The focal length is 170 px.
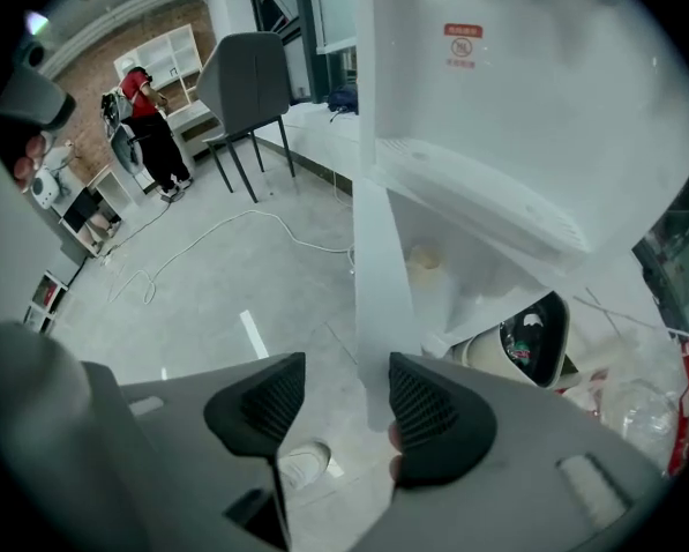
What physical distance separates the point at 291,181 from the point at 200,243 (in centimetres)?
66.5

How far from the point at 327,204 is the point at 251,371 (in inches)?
34.42

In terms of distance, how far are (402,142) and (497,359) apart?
0.385 meters

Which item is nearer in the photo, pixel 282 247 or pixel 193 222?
pixel 282 247

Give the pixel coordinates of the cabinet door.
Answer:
(381, 251)

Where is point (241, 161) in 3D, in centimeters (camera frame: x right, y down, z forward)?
(-105.9, -116.8, 143.0)

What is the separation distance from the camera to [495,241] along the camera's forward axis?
11.0cm

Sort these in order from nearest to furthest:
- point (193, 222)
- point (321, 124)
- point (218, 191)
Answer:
point (321, 124) → point (193, 222) → point (218, 191)

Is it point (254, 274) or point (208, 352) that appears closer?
point (208, 352)

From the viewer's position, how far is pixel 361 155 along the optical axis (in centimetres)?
19.3

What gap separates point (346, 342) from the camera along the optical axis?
0.484m

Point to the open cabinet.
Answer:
[473, 285]

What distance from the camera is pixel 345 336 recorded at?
494 mm

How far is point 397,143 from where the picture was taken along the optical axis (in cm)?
15.5

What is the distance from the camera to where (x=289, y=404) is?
0.080 m

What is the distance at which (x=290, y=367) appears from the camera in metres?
0.085

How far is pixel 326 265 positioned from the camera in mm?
637

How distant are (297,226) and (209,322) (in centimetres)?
53.7

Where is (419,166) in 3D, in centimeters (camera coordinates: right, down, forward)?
(6.7, -9.7, 13.2)
